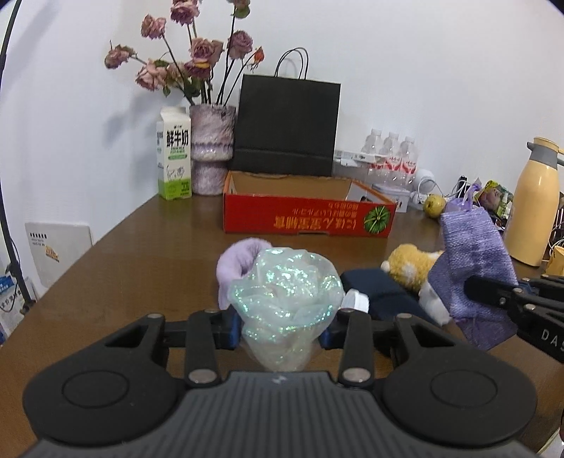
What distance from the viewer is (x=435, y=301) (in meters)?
0.25

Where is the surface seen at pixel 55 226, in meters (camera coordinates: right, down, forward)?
(-0.897, -0.037, 0.765)

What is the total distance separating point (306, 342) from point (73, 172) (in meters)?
1.01

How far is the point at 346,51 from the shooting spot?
64.0cm

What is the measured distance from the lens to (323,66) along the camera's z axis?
25.94 inches

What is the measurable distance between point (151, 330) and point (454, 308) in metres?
0.21

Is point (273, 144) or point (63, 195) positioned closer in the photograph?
point (273, 144)

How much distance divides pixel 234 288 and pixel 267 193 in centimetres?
56.6

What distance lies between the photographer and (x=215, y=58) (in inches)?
18.72

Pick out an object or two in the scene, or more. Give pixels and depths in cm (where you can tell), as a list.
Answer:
- apple (434,206): 66.1 cm
- red open cardboard box (307,215): 45.9 cm
- black paper bag (286,127): 62.4 cm
- brown table (141,253): 35.8 cm
- yellow thermos (536,208)
- crumpled iridescent plastic bag (286,292): 11.0 cm

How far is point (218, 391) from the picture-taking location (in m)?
0.05

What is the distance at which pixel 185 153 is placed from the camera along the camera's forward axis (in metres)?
0.60

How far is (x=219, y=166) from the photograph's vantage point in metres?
0.66

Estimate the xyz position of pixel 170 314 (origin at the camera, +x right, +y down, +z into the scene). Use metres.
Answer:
(-0.114, 0.083, 0.248)

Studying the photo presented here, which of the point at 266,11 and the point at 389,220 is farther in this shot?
the point at 266,11

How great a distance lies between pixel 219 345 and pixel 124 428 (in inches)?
2.32

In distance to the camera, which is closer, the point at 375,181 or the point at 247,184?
the point at 247,184

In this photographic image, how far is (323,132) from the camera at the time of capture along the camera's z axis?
629 mm
